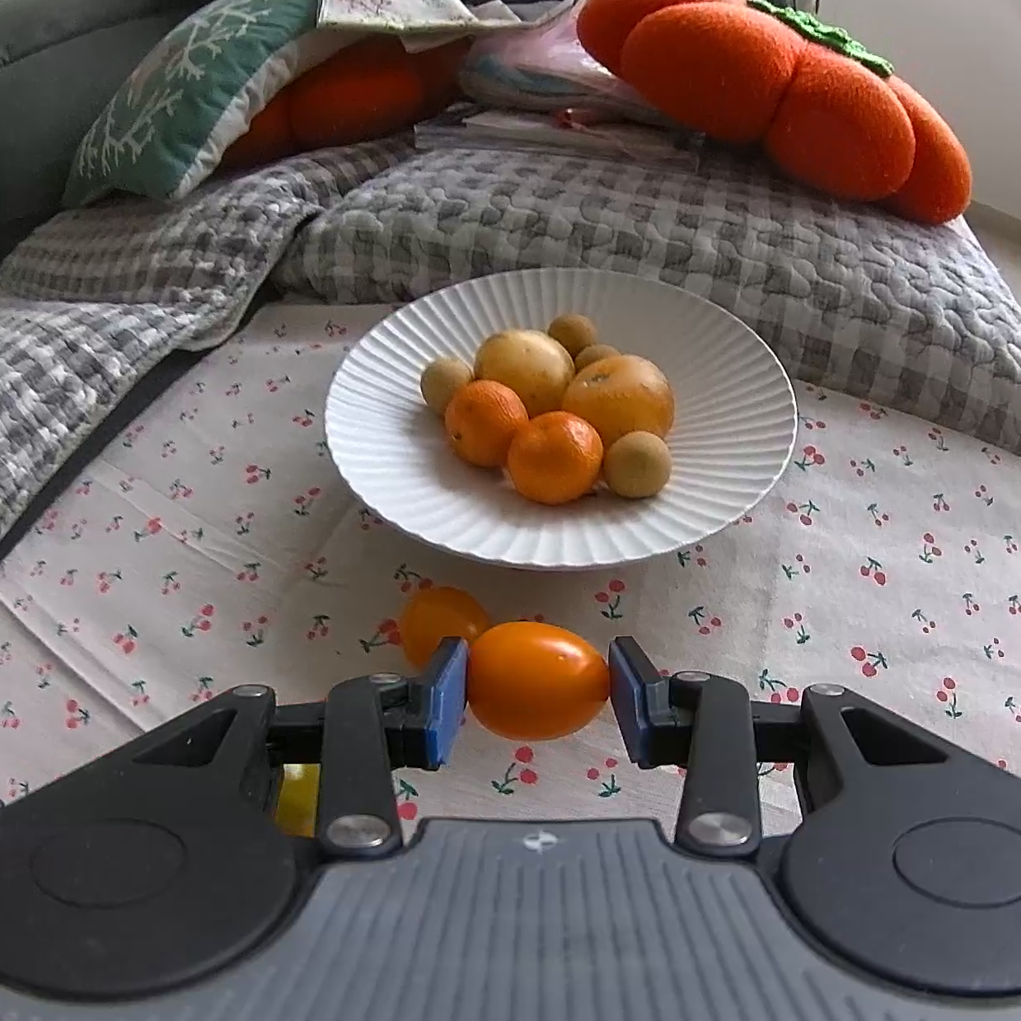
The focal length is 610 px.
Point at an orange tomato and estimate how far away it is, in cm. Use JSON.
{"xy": [440, 620], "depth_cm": 21.0}
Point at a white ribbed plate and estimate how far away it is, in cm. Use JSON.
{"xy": [411, 478], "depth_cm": 25.0}
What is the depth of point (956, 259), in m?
0.33
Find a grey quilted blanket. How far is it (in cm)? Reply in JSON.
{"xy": [625, 231], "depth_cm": 34.5}
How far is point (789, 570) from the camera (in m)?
0.24
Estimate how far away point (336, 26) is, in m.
0.40
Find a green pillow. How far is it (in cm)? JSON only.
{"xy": [197, 99], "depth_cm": 37.1}
